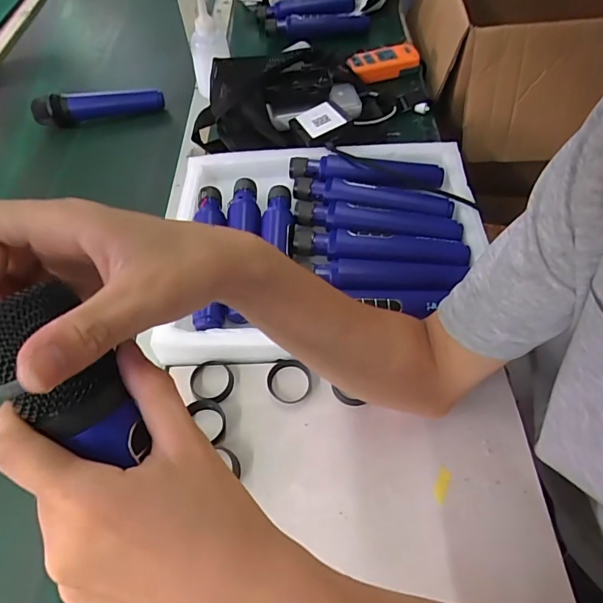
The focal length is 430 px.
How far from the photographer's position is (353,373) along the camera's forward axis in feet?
1.053

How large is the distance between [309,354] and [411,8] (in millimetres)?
873

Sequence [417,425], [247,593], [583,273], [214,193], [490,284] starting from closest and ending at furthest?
[247,593], [583,273], [490,284], [417,425], [214,193]

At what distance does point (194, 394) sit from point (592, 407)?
33.5 centimetres

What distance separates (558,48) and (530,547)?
0.666 meters

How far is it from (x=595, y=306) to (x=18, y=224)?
32.8 cm

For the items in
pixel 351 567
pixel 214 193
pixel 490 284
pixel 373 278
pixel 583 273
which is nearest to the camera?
pixel 583 273

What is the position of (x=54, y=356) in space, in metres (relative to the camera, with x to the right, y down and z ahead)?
(-0.088, 0.019, 0.154)

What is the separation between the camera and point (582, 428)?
1.060 feet

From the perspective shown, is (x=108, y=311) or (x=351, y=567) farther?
(x=351, y=567)

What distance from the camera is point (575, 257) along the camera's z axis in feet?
0.927

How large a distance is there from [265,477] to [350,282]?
20.7cm

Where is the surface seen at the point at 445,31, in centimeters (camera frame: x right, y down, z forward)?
(24.9, -46.4, 74.7)

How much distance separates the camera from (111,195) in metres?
0.770

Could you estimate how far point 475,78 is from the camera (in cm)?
66.5

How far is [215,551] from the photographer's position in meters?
0.173

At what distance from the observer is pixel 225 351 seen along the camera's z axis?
17.13 inches

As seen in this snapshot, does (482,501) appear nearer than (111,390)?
No

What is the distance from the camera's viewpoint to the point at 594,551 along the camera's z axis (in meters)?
0.444

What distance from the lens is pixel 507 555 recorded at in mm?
353

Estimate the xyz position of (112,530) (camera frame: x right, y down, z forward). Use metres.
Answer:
(-0.070, 0.085, 0.161)

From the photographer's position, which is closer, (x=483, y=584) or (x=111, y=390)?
(x=111, y=390)

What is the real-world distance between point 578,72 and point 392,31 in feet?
1.249
